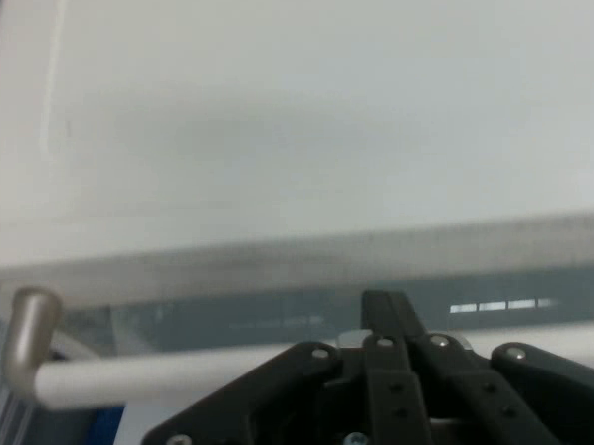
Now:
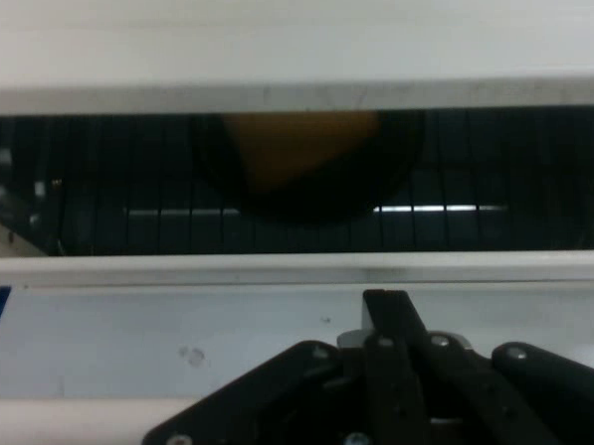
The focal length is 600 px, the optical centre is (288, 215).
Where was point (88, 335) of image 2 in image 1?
hidden
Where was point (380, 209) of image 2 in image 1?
[453, 306]
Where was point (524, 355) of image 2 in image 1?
on the gripper
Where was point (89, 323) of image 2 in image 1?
hidden
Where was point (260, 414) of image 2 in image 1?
on the gripper
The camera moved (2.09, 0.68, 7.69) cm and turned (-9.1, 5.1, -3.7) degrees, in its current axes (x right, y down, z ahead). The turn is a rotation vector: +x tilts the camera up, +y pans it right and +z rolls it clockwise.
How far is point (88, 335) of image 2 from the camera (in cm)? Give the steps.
In image 1: hidden, so can't triangulate
Estimated depth: about 47.2 cm
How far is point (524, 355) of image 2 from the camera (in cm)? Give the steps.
In image 1: it moves with the camera, so can't triangulate
Estimated depth: about 13.2 cm
